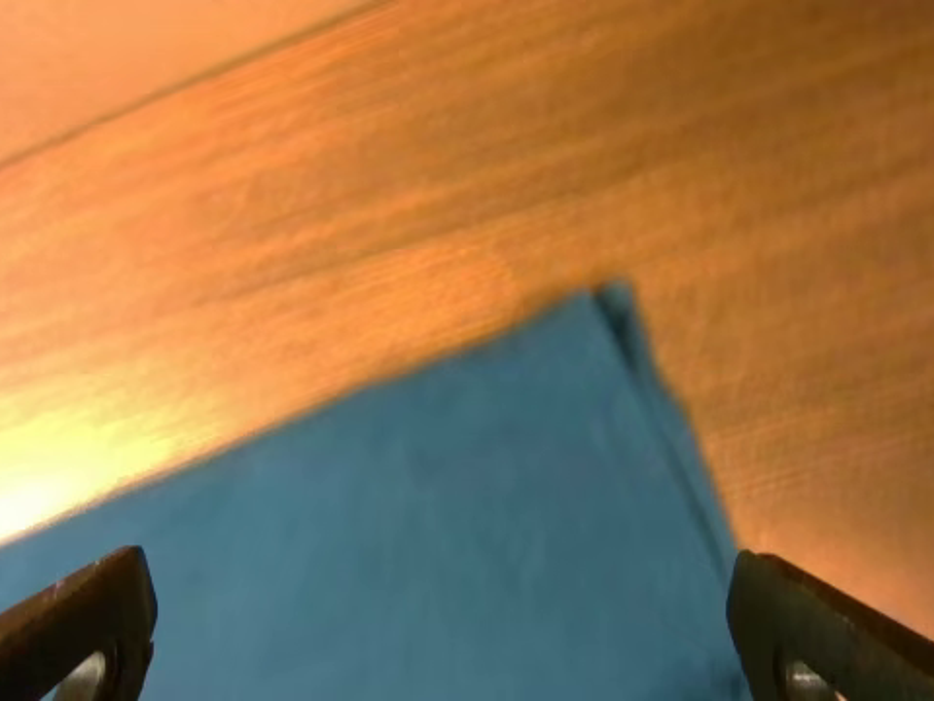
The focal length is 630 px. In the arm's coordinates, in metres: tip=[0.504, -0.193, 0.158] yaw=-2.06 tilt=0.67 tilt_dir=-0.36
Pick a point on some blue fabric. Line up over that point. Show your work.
Blue fabric: at (458, 544)
Spot straight below the gripper: (498, 532)
Error right in the image ~ -0.016 m
Error up in the image ~ -0.005 m
Image right, in the arm's axes = (cos(yaw), sin(yaw)) = (cos(-2.06), sin(-2.06)) = (-0.470, -0.883)
Image up, in the arm's axes = (-sin(yaw), cos(yaw)) = (0.883, -0.470)
Move = error right * image right + error up * image up = -0.016 * (-0.470, -0.883) + (-0.005) * (0.883, -0.470) = (0.003, 0.016) m
Target = tip + move = (0.504, -0.193) + (0.003, 0.016) = (0.507, -0.177) m
Length of the move = sqrt(0.003**2 + 0.016**2) = 0.016 m
Already lined up (within 0.02 m)? 0.016 < 0.02, so yes
